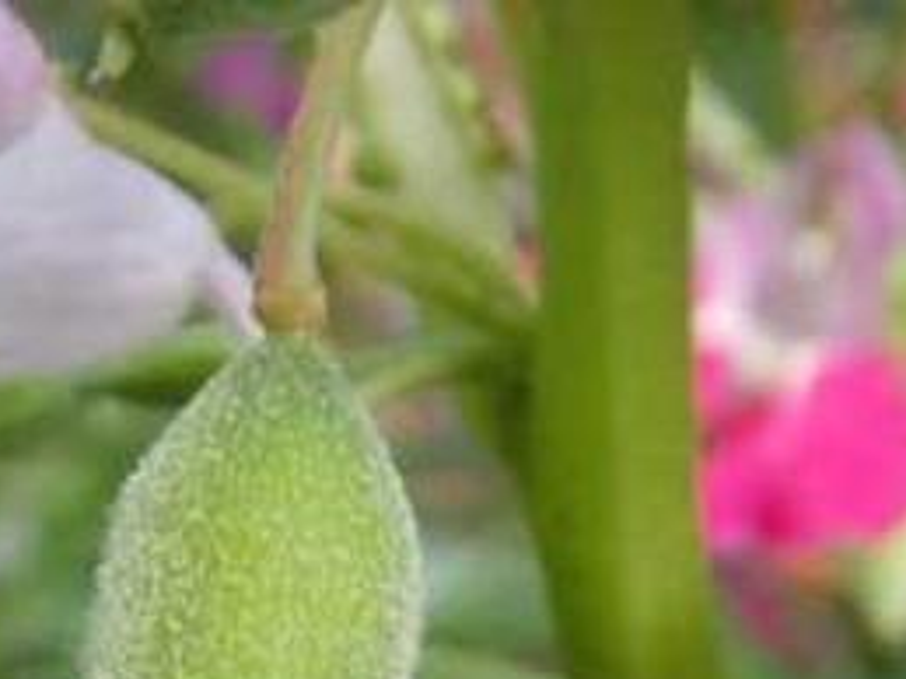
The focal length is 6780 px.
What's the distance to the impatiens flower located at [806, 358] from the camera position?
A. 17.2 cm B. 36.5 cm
B. 36.5 cm
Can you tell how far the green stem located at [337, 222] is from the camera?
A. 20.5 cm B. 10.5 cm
A. 20.5 cm
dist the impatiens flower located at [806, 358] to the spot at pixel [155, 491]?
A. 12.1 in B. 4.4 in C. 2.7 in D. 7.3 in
D. 7.3 in
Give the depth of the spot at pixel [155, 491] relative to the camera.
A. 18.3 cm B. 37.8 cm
A. 18.3 cm
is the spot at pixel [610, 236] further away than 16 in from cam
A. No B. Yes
A. No
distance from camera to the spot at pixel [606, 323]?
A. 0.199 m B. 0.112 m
A. 0.199 m
